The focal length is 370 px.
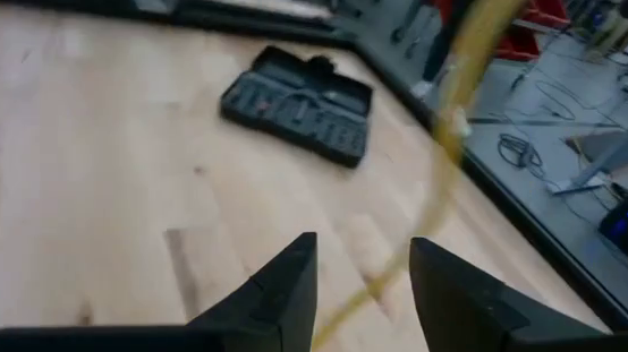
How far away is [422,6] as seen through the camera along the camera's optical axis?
3.202m

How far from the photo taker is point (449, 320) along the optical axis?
0.077 meters

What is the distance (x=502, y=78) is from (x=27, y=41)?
3886mm

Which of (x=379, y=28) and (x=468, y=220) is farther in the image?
(x=379, y=28)

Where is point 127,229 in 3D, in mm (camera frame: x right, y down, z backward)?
(-127, 36, -255)

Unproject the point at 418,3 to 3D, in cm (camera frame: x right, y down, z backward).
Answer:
(90.3, -147.9, -315.1)

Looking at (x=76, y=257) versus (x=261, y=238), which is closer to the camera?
(x=76, y=257)

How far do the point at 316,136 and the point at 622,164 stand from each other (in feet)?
9.651

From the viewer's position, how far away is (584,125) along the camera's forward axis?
331.6 cm

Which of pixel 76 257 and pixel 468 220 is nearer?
pixel 76 257

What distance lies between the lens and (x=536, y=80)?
152.60 inches

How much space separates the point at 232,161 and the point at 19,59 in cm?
21.5

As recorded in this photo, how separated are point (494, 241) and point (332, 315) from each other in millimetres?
215

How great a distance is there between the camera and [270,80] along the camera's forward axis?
16.74 inches

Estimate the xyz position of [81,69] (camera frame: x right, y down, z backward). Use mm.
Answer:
(-225, -103, -367)

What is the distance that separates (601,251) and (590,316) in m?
1.993

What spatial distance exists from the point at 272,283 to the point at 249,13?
57.4cm

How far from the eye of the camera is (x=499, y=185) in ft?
1.405

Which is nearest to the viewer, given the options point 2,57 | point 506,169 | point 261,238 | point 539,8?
point 261,238

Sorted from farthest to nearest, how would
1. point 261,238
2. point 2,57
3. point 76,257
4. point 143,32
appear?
point 143,32, point 2,57, point 261,238, point 76,257

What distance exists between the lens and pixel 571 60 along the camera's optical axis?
4.993 meters

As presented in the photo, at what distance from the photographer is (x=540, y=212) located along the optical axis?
194.1 cm

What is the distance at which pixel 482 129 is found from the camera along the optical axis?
2501 mm
